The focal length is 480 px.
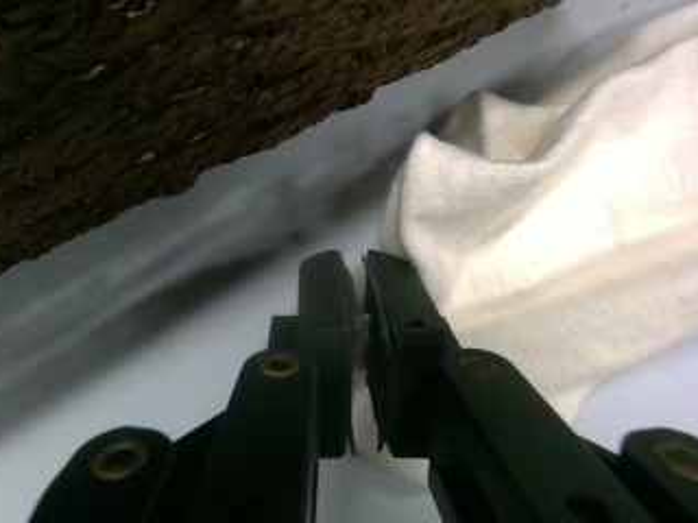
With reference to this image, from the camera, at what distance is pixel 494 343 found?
0.327ft

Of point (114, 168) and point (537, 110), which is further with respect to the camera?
point (537, 110)

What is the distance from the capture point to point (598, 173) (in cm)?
11.1

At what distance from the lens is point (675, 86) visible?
116 millimetres

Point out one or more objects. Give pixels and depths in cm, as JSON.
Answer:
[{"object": "sock", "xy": [590, 219], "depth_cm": 10.8}]

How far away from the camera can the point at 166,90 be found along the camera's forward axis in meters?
0.088

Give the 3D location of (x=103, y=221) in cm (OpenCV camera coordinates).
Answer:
(-5.8, -0.9, 10.6)

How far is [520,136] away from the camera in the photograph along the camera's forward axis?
11.6 centimetres

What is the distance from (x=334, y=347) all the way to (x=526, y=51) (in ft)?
0.405

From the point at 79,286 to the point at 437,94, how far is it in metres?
0.110

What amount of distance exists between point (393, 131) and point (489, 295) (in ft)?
0.188

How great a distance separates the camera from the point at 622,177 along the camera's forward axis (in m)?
0.111

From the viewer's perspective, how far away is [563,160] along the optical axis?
4.12 inches

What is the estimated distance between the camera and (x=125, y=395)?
0.104 m

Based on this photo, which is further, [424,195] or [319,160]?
[319,160]

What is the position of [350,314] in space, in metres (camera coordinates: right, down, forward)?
(0.000, 0.009, 0.079)

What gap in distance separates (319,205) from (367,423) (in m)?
0.058

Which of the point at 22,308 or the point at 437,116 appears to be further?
the point at 437,116
